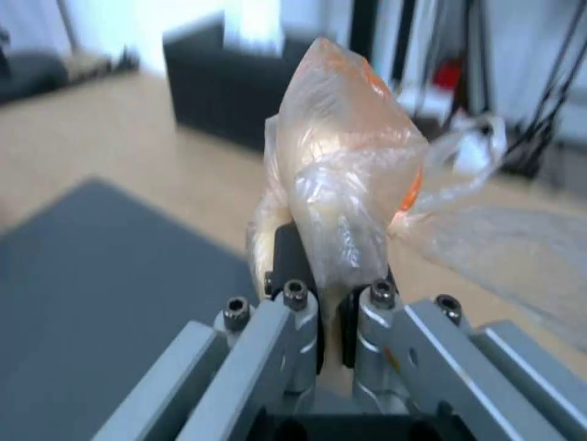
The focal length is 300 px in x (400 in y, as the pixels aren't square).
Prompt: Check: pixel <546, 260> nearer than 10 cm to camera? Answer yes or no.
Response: no

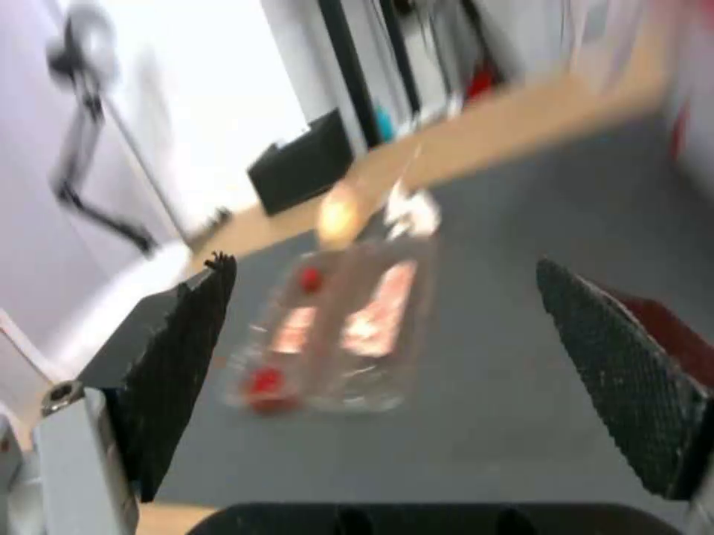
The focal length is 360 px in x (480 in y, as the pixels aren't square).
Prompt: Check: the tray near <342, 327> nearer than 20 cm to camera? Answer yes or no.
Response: no

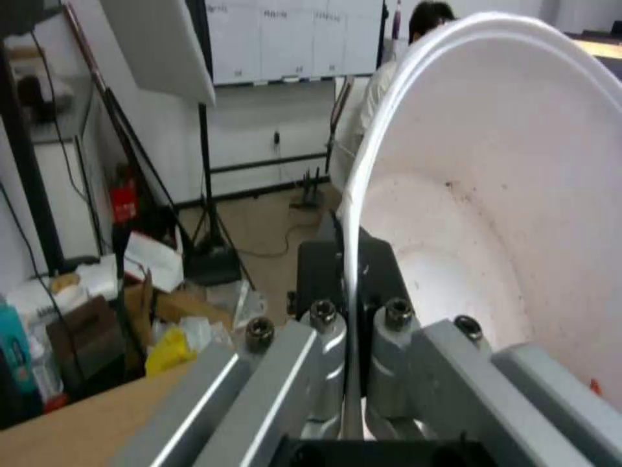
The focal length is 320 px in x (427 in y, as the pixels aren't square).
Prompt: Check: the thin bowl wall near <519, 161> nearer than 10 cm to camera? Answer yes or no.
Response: no

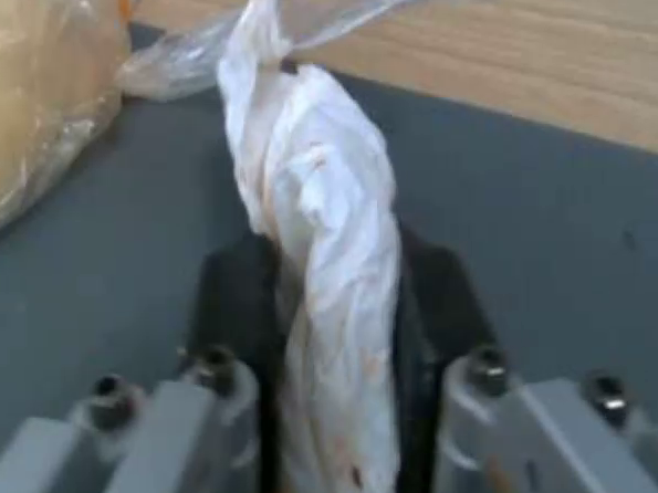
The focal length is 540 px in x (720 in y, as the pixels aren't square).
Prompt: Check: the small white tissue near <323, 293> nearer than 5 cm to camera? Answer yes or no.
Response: no

